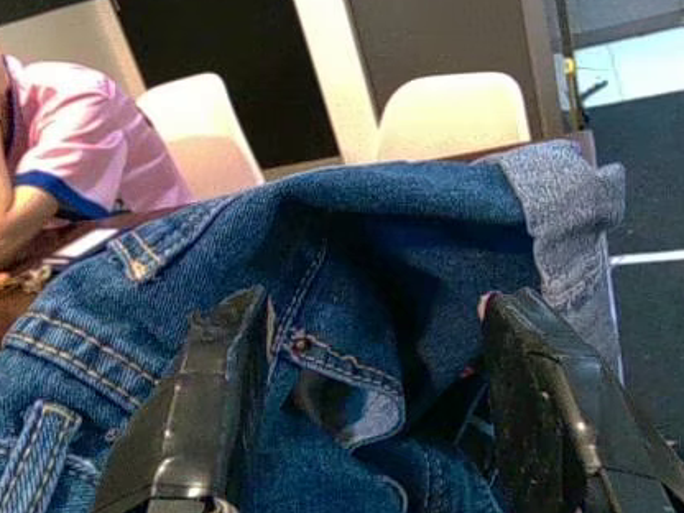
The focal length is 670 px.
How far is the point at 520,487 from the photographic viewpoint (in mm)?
90

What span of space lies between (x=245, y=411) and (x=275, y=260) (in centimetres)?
9.4

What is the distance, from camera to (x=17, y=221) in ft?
2.62

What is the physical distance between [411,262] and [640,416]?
0.11 meters

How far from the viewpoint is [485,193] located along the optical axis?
17.2cm

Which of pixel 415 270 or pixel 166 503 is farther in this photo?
pixel 415 270

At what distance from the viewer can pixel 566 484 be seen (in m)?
0.07

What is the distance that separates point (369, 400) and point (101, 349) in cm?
7.6

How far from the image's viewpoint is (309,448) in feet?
0.59

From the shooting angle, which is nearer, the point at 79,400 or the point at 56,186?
the point at 79,400

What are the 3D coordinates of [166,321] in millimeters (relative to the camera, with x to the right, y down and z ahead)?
(-43, 16, 161)

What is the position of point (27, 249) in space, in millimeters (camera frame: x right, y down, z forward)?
(-401, -9, 826)

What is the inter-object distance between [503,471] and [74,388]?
0.10m

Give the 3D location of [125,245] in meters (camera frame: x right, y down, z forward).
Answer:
(-0.056, -0.003, 0.169)

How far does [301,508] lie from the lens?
17.2cm

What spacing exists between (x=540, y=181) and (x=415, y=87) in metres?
0.71

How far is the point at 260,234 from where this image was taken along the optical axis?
16.7 centimetres

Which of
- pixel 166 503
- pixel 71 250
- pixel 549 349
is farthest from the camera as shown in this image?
pixel 71 250

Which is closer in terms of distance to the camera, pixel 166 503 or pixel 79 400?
pixel 166 503

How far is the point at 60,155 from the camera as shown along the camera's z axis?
0.84 meters

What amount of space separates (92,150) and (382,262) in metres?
0.78

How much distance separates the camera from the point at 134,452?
73mm

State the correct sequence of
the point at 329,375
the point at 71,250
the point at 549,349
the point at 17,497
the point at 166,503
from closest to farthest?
1. the point at 166,503
2. the point at 549,349
3. the point at 17,497
4. the point at 329,375
5. the point at 71,250
